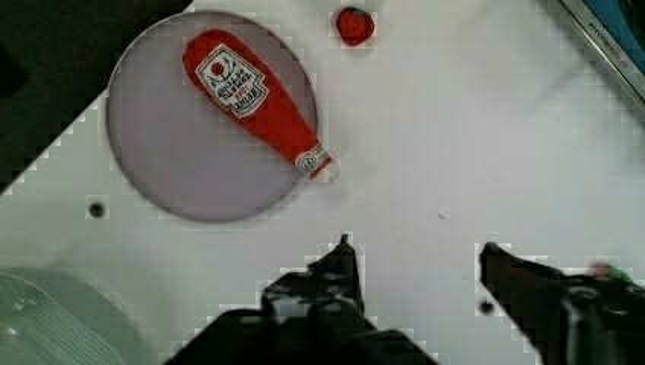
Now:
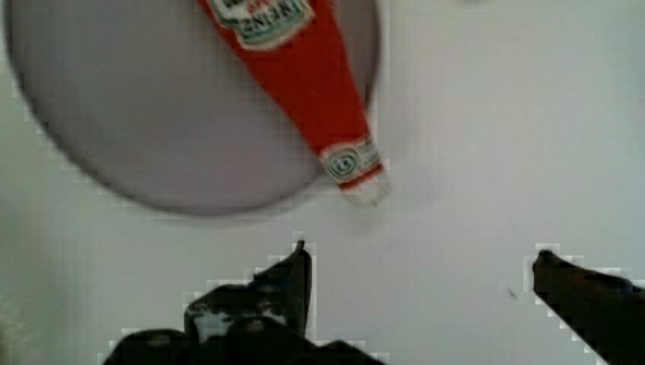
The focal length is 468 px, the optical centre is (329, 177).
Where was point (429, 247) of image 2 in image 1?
[415, 202]
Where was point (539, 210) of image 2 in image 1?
[469, 166]
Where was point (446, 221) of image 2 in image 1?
[421, 185]
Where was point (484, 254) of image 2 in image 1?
[445, 198]
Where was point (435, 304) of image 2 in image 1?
[426, 232]
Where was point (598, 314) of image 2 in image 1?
on the gripper
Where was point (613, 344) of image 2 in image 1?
on the gripper
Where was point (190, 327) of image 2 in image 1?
on the gripper
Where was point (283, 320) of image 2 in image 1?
on the gripper
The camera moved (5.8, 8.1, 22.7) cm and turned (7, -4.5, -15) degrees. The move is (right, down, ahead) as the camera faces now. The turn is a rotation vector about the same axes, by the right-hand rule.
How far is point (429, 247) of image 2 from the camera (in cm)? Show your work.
Same point in image 1: (415, 202)
Lens distortion: small
Corrected for the turn = (415, 202) rotated by (-7, 4.5, 15) degrees = (438, 288)
Disparity in y = 288 - 247 = 41 px
Pixels from centre = 288 - 177 = 111 px
Depth = (focal length * move down - pixels from centre * move ahead) / disparity = (468 * 8.1 - 111 * 22.7) / 41 = (3790.8 - 2519.7) / 41 = 1271.1 / 41 = 31.0 cm
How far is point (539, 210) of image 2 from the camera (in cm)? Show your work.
Same point in image 1: (469, 166)
Lens distortion: small
Corrected for the turn = (469, 166) rotated by (-7, 4.5, 15) degrees = (502, 266)
Disparity in y = 266 - 210 = 56 px
Pixels from centre = 266 - 177 = 89 px
Depth = (focal length * move down - pixels from centre * move ahead) / disparity = (468 * 8.1 - 89 * 22.7) / 56 = (3790.8 - 2020.3) / 56 = 1770.5 / 56 = 31.6 cm
